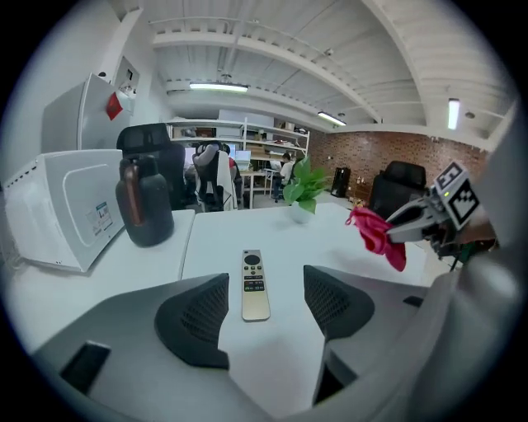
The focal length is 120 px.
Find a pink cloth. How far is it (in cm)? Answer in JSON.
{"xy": [373, 227], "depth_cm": 19.9}
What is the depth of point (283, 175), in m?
2.71
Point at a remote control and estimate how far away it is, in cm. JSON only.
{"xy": [256, 305], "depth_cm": 17.7}
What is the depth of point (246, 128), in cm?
266.5
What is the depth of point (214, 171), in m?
1.52
